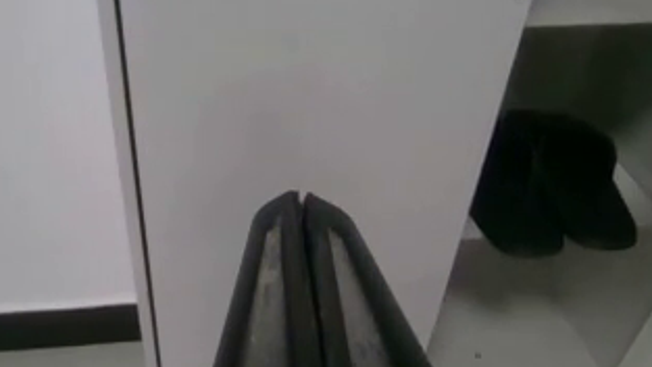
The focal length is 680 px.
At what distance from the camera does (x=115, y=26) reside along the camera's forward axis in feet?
1.134

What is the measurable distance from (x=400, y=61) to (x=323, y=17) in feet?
0.184

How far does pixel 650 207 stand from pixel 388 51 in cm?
38.0

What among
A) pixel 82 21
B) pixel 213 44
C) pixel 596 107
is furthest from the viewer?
pixel 596 107

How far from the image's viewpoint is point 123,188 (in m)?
0.400

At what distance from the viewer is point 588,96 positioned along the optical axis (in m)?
0.761

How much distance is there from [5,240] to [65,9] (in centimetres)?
29.2

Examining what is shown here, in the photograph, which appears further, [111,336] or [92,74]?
[111,336]

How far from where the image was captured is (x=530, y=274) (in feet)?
2.818

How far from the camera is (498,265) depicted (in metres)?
0.863

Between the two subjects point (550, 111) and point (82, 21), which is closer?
point (82, 21)

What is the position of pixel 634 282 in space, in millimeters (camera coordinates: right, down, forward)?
(294, 97, 687)

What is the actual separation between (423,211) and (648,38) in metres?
0.322

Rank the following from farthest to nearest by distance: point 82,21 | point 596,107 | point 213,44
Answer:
point 596,107 → point 82,21 → point 213,44

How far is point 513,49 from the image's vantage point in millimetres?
422

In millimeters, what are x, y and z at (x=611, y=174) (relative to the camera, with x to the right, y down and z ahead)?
(264, -7, 677)

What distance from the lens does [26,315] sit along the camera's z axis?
2.651 feet

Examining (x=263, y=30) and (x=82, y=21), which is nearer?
(x=263, y=30)

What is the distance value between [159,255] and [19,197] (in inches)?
13.70

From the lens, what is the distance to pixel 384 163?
1.480 feet

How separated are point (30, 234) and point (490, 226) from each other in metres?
0.497

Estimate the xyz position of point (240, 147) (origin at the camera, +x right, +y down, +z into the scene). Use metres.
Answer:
(-0.053, -0.022, 0.413)

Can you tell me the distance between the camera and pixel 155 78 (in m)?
0.370
